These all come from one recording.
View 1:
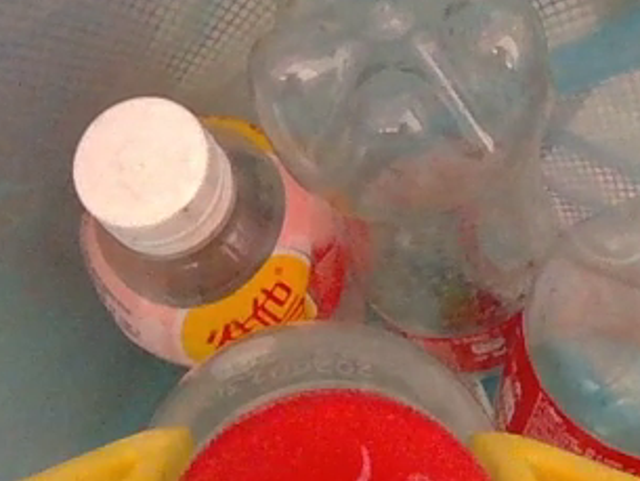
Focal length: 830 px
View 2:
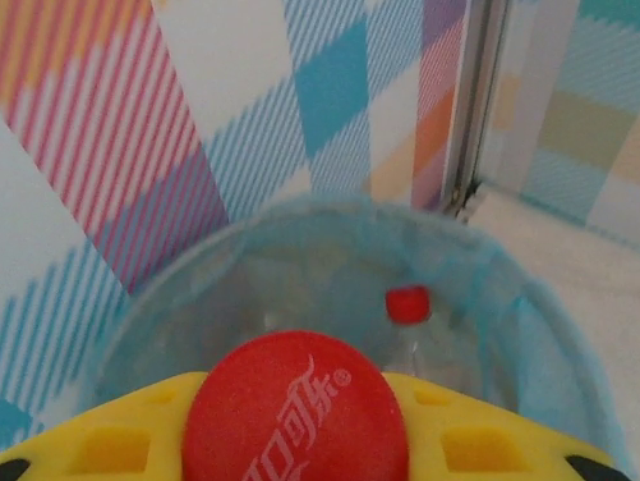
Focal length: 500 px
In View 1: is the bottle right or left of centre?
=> left
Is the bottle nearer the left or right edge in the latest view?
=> right
